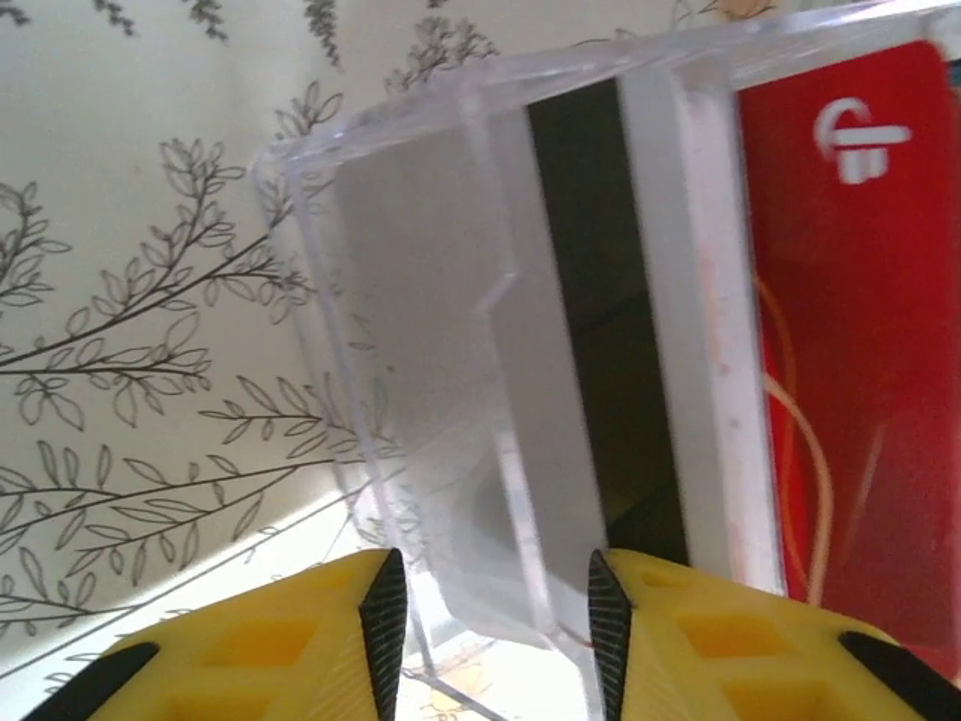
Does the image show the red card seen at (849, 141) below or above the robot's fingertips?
In the image, the red card seen at (849, 141) is above the robot's fingertips.
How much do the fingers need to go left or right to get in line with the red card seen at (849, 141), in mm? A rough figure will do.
Looks like 43 millimetres to the right.
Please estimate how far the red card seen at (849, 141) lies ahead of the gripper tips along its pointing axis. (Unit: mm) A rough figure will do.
7 millimetres from the fingertips.
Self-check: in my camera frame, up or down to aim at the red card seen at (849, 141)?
Direction: up.
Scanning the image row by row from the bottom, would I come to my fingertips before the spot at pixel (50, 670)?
No.
